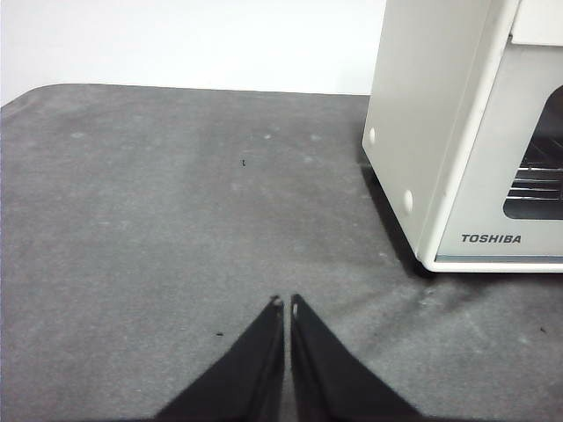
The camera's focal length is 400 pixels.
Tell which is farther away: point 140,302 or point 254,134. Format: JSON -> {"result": "point 254,134"}
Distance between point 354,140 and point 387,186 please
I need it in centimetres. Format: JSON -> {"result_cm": 19.8}
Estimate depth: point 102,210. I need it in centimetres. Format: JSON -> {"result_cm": 36.5}
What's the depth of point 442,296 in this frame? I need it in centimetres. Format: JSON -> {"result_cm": 29.6}
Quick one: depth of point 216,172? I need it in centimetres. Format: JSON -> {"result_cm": 43.8}
